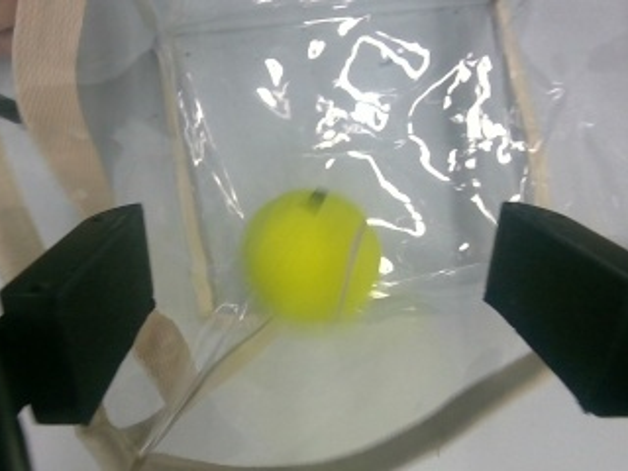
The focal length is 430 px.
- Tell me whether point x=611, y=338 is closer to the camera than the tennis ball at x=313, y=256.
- Yes.
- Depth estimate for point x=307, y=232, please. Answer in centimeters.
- The depth is 28.0 centimeters.
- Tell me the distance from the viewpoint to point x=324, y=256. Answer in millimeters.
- 279 millimeters or so.
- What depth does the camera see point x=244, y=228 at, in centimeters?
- Roughly 29.6 centimeters.
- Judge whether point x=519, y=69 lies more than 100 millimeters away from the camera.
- Yes.
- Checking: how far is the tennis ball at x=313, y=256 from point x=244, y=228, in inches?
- The distance is about 2.1 inches.
